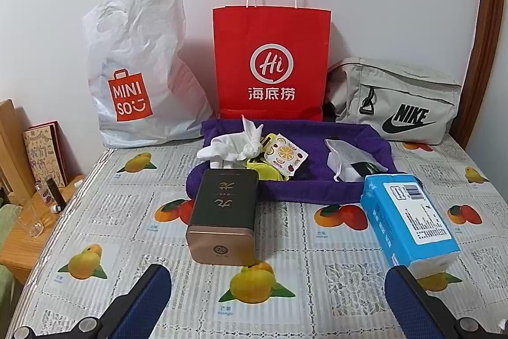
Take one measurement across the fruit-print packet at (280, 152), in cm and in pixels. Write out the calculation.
Physical size ≈ 6.3 cm
Endpoints: (269, 144), (299, 167)
Size in the image = √((299 − 269)² + (167 − 144)²) = 38 px
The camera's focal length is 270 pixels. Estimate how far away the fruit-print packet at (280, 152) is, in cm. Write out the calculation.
Depth = focal length × physical size ÷ size in the image = 270 × 6.3 ÷ 38 = 44.8 cm
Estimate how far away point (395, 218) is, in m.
0.326
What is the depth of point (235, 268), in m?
0.329
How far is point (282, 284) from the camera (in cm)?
31.4
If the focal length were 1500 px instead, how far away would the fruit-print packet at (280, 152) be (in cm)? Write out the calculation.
Depth = focal length × physical size ÷ size in the image = 1500 × 6.3 ÷ 38 = 248.7 cm
